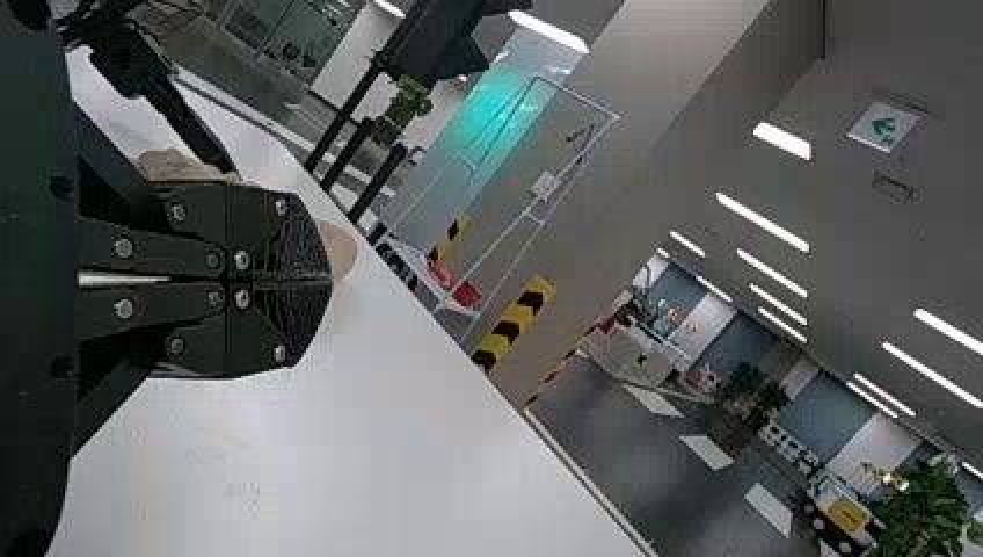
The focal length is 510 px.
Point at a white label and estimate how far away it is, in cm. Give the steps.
Location: (886, 124)
Edges: (868, 145), (898, 110)
Span in pixels = √((898 − 868)² + (145 − 110)²) = 46 px
Physical span ≈ 23.4 cm
Distance from the camera = focal length × physical span / span in pixels = 510 × 23.4 / 46 = 259.4 cm
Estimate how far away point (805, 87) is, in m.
3.180
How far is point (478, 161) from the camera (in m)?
2.808
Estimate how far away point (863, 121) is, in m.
2.721
